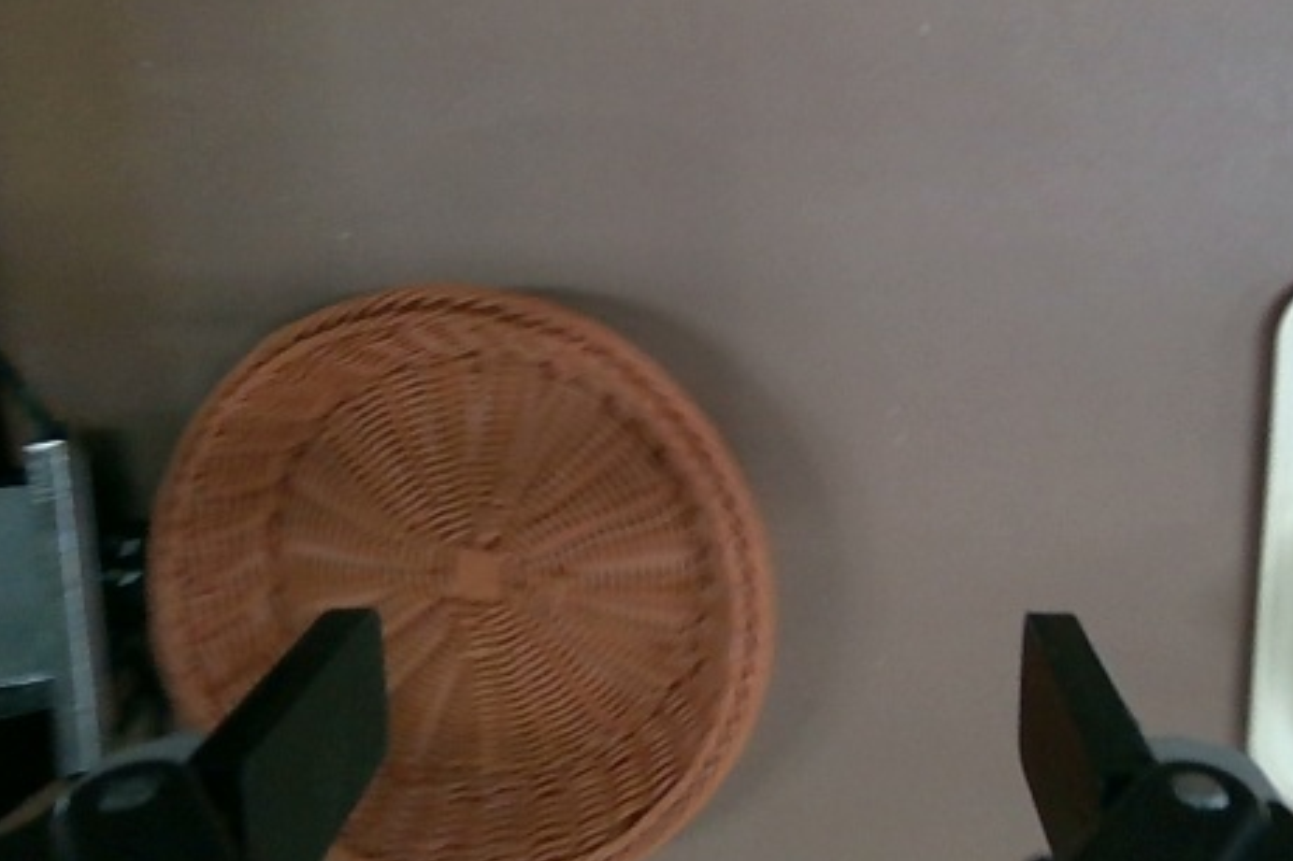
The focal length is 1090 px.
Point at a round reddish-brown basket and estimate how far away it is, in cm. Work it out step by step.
Position in the image: (464, 464)
Edges: (236, 371), (703, 804)
Apparent span = √((703 − 236)² + (804 − 371)²) = 637 px
True span ≈ 28.9 cm
Depth = focal length × true span / apparent span = 1090 × 28.9 / 637 = 49.5 cm
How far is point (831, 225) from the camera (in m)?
0.52
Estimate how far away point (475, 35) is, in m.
0.52
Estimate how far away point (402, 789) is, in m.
0.54
